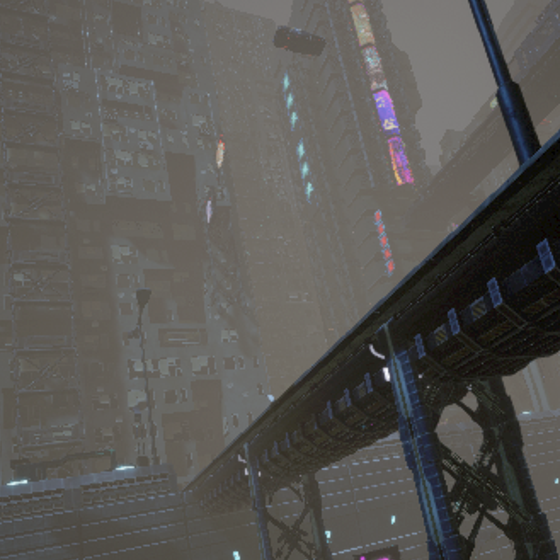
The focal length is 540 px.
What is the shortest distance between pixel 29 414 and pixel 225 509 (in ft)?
80.3

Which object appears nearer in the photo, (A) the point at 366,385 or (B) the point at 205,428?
(A) the point at 366,385

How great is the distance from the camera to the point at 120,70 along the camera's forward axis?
6845 cm

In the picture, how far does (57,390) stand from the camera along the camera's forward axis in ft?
155

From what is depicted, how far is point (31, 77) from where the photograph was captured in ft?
203

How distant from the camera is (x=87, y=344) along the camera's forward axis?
2115 inches

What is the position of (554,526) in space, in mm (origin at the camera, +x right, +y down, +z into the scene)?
(23997, 21547, 41832)

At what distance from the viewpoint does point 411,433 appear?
40.3ft

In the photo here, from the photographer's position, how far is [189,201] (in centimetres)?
6379

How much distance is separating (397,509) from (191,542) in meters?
15.4

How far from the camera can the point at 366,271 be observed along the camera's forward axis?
6863cm

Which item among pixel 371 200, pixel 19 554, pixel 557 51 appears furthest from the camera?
pixel 371 200

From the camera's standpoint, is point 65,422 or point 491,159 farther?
point 491,159

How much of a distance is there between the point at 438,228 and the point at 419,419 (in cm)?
6002

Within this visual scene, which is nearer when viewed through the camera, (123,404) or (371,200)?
(123,404)

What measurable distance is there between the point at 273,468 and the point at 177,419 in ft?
107

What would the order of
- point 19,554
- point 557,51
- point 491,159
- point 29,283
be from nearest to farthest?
point 19,554 → point 557,51 → point 29,283 → point 491,159

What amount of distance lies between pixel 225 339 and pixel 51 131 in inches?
1148

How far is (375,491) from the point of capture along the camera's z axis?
127 ft

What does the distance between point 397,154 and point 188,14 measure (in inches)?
1212

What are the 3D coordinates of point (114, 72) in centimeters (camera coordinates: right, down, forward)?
(-1718, -2192, 6888)

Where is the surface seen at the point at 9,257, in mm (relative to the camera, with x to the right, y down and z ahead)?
(-22178, -1208, 51605)

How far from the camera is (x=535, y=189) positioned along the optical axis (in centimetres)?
906
